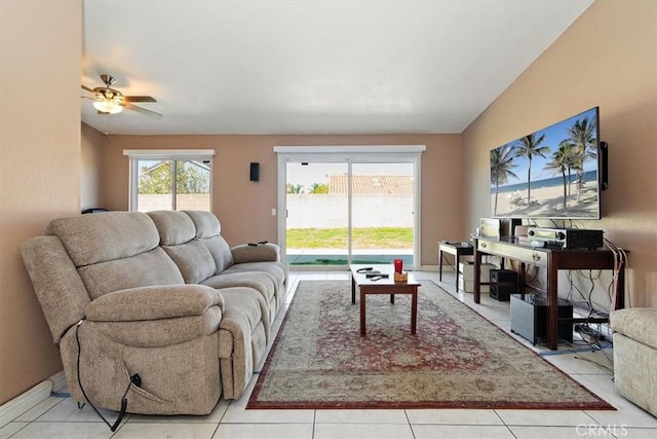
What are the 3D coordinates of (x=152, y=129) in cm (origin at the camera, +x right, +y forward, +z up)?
(-290, 518, 149)

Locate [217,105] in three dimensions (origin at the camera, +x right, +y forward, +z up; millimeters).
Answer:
(-1524, 4309, 1559)

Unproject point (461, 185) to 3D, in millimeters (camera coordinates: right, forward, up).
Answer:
(2253, 5336, 574)

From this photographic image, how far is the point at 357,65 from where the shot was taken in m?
3.31

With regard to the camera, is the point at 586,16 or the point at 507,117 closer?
the point at 586,16

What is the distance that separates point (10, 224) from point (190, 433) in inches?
50.9

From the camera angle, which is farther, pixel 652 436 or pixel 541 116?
pixel 541 116

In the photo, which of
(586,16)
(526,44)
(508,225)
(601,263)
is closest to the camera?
(601,263)

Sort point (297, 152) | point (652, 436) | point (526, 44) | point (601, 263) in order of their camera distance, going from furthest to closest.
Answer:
1. point (297, 152)
2. point (526, 44)
3. point (601, 263)
4. point (652, 436)

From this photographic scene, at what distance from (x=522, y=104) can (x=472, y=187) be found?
5.14 feet

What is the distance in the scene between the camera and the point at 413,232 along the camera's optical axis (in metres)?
5.46

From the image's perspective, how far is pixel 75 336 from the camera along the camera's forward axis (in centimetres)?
143

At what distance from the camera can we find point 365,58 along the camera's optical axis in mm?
3178

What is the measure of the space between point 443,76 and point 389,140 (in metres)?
1.86

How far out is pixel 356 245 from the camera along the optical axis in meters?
5.55

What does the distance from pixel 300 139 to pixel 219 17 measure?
287 cm

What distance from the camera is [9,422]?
1442mm

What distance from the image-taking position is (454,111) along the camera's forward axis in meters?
4.49

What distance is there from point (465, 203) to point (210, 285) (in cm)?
428

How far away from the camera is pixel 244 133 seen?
5379mm

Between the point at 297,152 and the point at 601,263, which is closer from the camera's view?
the point at 601,263

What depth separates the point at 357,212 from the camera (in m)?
5.52

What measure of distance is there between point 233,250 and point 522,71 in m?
3.78
